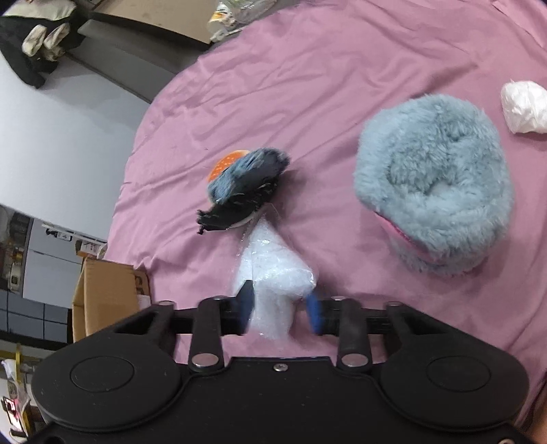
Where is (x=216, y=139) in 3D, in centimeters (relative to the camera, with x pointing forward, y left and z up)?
(29.3, 7.8, 10.4)

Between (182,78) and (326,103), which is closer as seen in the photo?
(326,103)

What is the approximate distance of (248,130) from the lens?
0.260 meters

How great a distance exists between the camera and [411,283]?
130 mm

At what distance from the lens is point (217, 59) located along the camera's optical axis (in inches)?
14.57

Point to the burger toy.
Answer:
[226, 162]

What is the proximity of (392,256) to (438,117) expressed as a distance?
8.4 centimetres

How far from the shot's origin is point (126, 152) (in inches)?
50.33

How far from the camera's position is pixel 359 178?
108 mm

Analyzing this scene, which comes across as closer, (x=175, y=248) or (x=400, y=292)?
(x=400, y=292)

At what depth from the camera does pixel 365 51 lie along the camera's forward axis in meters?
0.187

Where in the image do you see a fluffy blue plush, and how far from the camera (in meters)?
(434, 181), 0.093 meters

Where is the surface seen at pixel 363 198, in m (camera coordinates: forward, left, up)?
(0.106, -0.035, 0.012)

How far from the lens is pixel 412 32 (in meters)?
0.164

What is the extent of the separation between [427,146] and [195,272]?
224 mm

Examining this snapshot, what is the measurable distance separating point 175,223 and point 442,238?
27.9cm

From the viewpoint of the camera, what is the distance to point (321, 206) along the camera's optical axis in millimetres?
177

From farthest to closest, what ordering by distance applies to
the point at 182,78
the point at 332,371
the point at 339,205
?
the point at 182,78, the point at 339,205, the point at 332,371

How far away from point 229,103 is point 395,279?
0.939 feet
